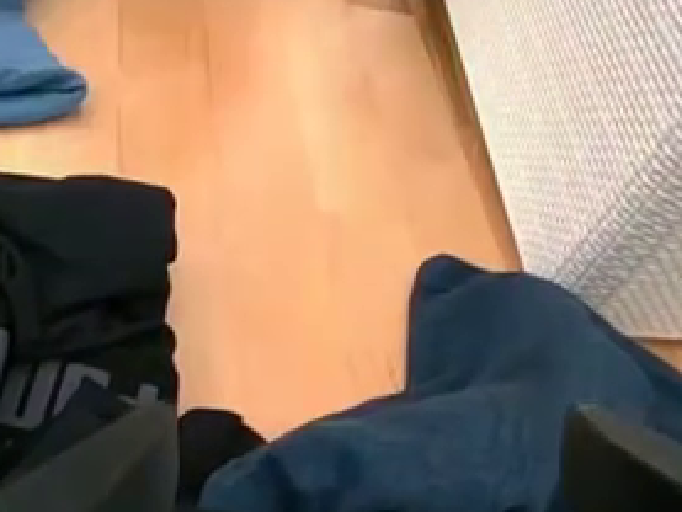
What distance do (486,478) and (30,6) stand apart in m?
0.356

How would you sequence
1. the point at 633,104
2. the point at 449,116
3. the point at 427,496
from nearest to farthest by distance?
1. the point at 427,496
2. the point at 633,104
3. the point at 449,116

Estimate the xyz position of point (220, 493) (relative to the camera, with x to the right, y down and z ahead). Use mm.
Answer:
(-33, 66, 216)

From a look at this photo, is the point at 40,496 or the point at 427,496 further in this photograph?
the point at 427,496

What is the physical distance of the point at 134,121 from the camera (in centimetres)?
39.1

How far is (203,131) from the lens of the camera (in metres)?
0.402

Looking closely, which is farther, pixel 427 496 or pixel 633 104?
pixel 633 104

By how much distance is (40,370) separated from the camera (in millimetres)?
250

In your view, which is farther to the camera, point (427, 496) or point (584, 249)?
point (584, 249)

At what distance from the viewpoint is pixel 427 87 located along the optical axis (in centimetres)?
49.0

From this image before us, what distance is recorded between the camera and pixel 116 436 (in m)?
0.089

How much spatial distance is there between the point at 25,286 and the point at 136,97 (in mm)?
177

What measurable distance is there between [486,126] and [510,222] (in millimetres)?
61

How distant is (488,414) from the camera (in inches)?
8.96

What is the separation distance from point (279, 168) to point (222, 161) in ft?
0.094

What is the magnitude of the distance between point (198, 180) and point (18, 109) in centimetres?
8.7

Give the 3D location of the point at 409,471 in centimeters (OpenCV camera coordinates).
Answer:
(1.8, 5.6, 20.6)

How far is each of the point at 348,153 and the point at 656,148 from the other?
17.1cm

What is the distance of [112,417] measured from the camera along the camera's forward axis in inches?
9.81

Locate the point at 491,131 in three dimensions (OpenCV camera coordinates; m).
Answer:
(0.080, -0.066, 0.440)

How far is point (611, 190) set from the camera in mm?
321

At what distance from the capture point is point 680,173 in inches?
11.40

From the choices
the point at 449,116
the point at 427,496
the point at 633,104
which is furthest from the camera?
the point at 449,116
